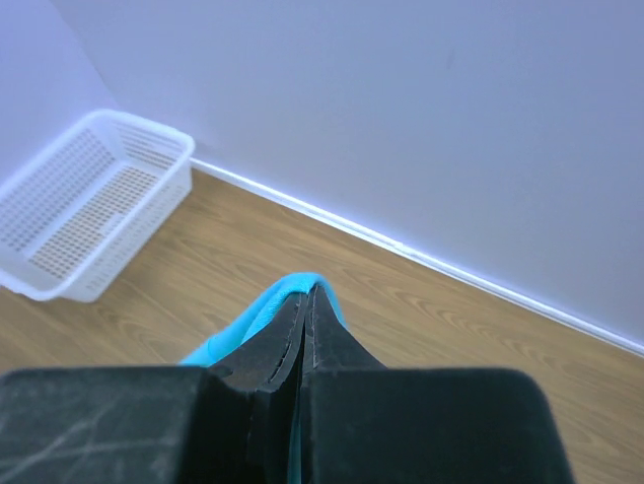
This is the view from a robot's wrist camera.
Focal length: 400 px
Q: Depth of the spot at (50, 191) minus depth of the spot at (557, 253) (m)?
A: 0.243
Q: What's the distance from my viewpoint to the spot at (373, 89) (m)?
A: 0.447
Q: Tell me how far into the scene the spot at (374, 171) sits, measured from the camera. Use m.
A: 0.552
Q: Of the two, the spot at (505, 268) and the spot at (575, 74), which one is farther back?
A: spot at (505, 268)
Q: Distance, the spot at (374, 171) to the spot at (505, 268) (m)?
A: 0.230
